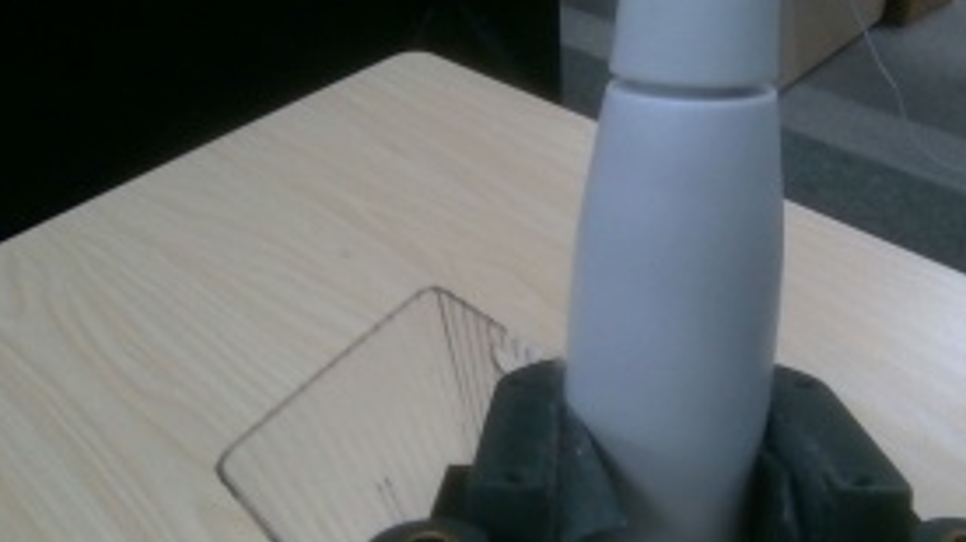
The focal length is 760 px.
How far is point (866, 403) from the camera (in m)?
0.361
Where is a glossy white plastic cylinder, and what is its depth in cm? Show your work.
Position in the image: (673, 305)
Endpoints: (594, 435), (758, 446)
Span in the image = sqrt((758 - 594)^2 + (446 - 435)^2) = 164 px
Physical span: about 1.9 cm
Depth = focal length * physical span / span in the image = 760 * 1.9 / 164 = 8.8 cm
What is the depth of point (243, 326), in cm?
41.5
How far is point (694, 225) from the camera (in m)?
0.078
